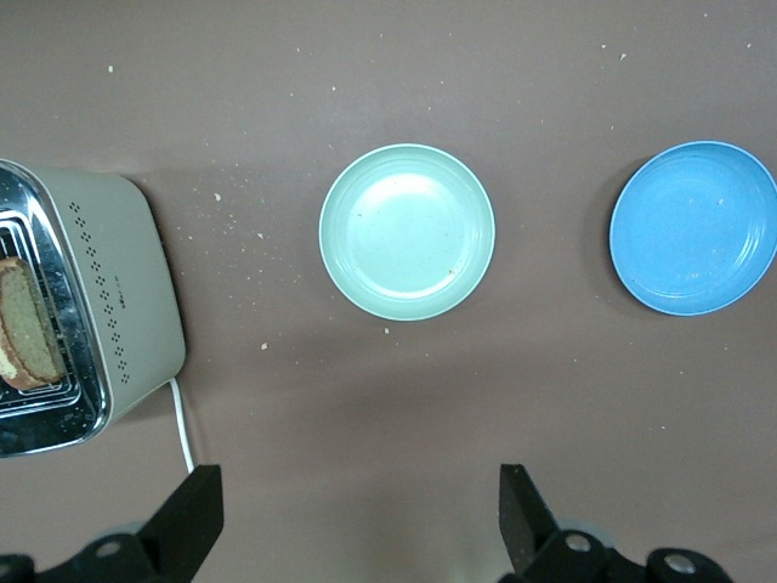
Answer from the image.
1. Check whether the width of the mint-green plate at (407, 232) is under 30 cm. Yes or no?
Yes
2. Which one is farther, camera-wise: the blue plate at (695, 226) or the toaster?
The blue plate
